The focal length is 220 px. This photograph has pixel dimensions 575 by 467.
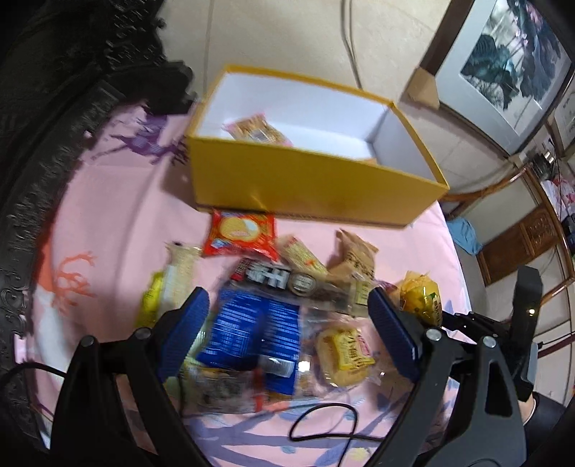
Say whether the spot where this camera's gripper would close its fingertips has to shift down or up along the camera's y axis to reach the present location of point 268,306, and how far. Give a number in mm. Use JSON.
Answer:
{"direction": "down", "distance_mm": 40}

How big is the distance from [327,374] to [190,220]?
0.794 ft

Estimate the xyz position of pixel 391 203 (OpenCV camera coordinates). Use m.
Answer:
(0.140, -0.033, 0.270)

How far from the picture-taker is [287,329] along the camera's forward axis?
19.0 centimetres

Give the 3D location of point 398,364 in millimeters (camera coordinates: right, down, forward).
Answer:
(47, 56, 71)

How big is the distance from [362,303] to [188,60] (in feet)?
1.744

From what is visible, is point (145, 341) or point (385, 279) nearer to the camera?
point (145, 341)

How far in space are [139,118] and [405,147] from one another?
520 mm

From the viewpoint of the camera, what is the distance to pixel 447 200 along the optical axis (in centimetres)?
64.4

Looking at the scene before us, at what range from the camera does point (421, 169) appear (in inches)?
11.50

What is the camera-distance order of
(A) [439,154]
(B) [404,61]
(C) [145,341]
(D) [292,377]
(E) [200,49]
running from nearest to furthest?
(C) [145,341] < (D) [292,377] < (E) [200,49] < (B) [404,61] < (A) [439,154]

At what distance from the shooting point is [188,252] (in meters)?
0.229

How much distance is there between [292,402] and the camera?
0.182 meters

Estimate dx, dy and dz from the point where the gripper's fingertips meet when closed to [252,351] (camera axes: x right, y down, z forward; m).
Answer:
(-0.029, 0.070, 0.035)

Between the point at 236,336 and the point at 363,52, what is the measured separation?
21.59 inches

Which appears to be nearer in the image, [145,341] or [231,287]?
[145,341]

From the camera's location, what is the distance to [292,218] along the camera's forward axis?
29.5 centimetres

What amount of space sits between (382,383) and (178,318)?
0.848ft

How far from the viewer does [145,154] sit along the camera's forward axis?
0.303 m

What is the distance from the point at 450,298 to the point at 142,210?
501 mm

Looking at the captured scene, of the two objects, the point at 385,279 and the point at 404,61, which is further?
the point at 404,61

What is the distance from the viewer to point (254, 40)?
1.050 feet

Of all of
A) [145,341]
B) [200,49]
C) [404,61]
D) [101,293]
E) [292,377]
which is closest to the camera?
[145,341]

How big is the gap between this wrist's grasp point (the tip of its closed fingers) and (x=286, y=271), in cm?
8.3

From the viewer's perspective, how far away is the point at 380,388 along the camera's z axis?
203 millimetres

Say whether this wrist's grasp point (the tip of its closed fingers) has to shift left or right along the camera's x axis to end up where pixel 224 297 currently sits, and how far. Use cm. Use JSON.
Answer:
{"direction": "left", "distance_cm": 6.0}

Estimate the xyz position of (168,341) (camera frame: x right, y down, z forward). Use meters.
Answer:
(-0.046, 0.043, 0.068)
